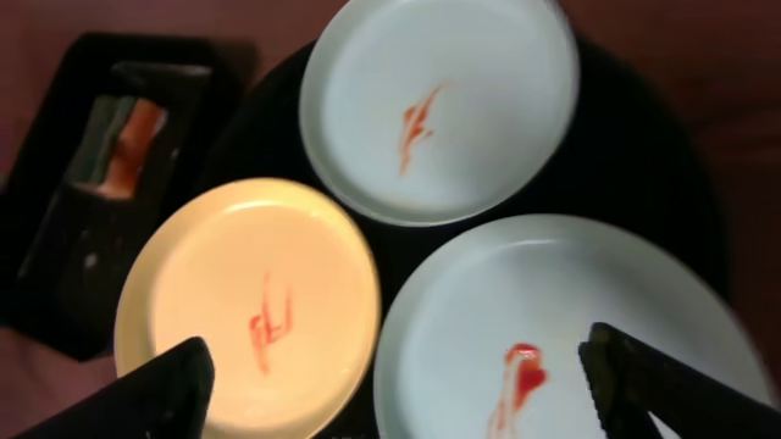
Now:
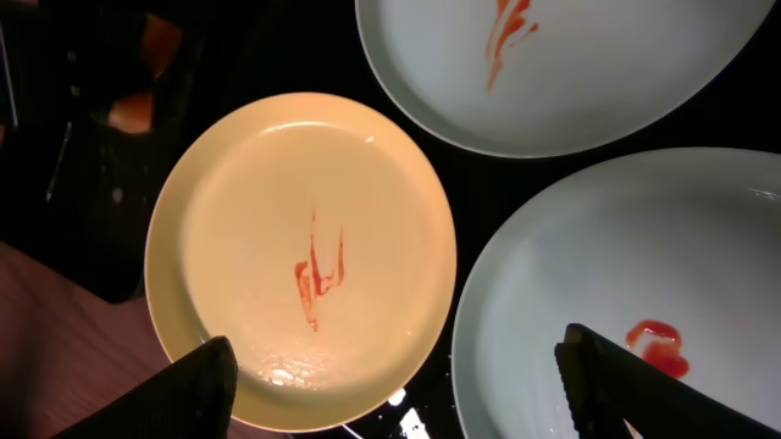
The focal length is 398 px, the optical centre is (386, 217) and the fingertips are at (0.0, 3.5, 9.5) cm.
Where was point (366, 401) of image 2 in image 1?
[308, 430]
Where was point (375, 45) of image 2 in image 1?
[317, 145]
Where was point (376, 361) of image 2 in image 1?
[318, 396]
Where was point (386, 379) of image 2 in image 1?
[325, 411]
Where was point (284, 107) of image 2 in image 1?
[246, 190]
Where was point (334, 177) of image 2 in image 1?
[285, 244]
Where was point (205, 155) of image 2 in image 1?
[177, 229]
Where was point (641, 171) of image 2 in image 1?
[507, 231]
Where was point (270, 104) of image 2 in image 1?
[233, 187]
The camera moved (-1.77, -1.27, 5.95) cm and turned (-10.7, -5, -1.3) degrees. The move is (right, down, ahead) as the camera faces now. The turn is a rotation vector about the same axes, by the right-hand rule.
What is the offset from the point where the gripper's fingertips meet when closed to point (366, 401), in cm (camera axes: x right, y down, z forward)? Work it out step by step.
Same point in image 1: (308, 430)
Lens distortion: small
With the camera's turn undone = (308, 430) rotated by (10.7, 5, 1.3) degrees = (345, 339)
Disparity in y = 339 − 401 = -62 px
Pixels from centre = 339 − 217 = 122 px
Depth = (focal length × move down − pixels from centre × move ahead) ÷ disparity = (398 × (-1.27) − 122 × 5.95) ÷ (-62) = (-505.46 − 725.9) ÷ (-62) = -1231.36 ÷ (-62) = 19.9 cm
Right of the camera = (x − centre x) × depth ÷ focal length = (366 − 386) × 19.9 ÷ 398 = -1.0 cm
Down from the camera = (y − centre y) × depth ÷ focal length = (401 − 217) × 19.9 ÷ 398 = 9.2 cm
From the fingertips = (right, down, depth) − fingertips = (-1.0, 9.2, 19.9) − (0.0, 3.5, 9.5) = (-1.0, 5.7, 10.4) cm
Between the fingers? no
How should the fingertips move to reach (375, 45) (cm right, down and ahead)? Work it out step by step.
Same point in image 1: (317, 145)
Lens distortion: small
With the camera's turn undone = (317, 145) rotated by (10.7, 5, 1.3) degrees = (352, 65)
Disparity in x = 352 − 375 = -23 px
Pixels from centre = 352 − 386 = -34 px
Depth = (focal length × move right − pixels from centre × move ahead) ÷ disparity = (398 × (-1.77) − (-34) × 5.95) ÷ (-23) = (-704.46 − (-202.3)) ÷ (-23) = -502.16 ÷ (-23) = 21.8 cm
Right of the camera = (x − centre x) × depth ÷ focal length = (375 − 386) × 21.8 ÷ 398 = -0.6 cm
Down from the camera = (y − centre y) × depth ÷ focal length = (45 − 217) × 21.8 ÷ 398 = -9.4 cm
From the fingertips = (right, down, depth) − fingertips = (-0.6, -9.4, 21.8) − (0.0, 3.5, 9.5) = (-0.6, -12.9, 12.3) cm
Between the fingers? no
